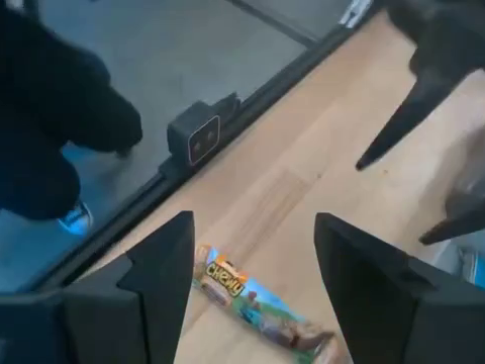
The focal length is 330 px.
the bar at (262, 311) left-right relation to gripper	right
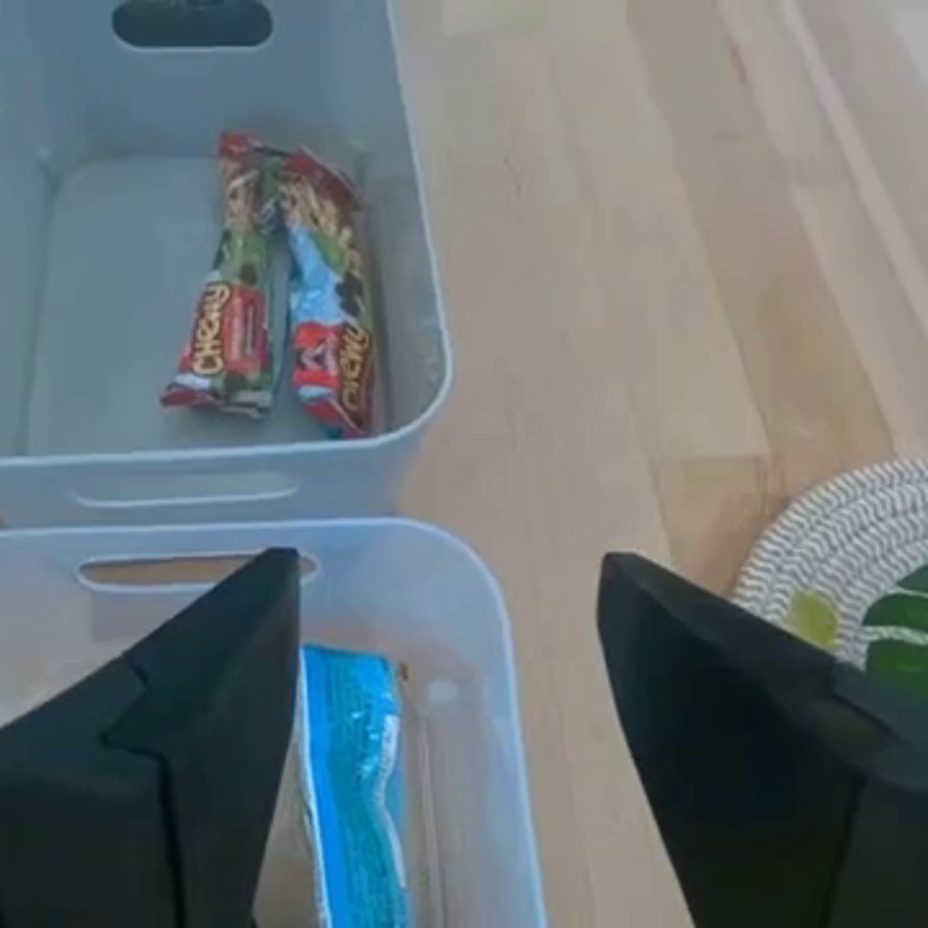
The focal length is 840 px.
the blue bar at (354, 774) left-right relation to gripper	left
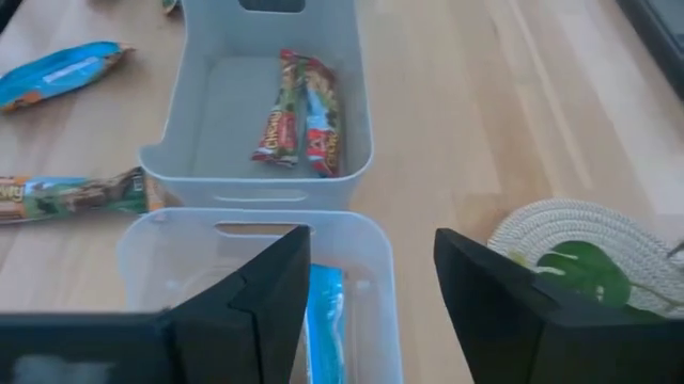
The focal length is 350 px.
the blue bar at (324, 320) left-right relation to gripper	left
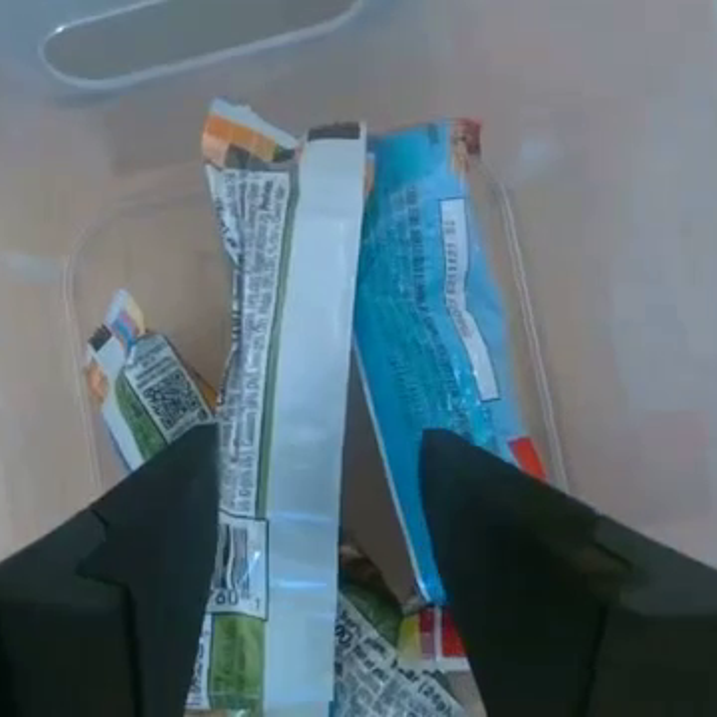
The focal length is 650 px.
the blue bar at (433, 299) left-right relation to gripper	right
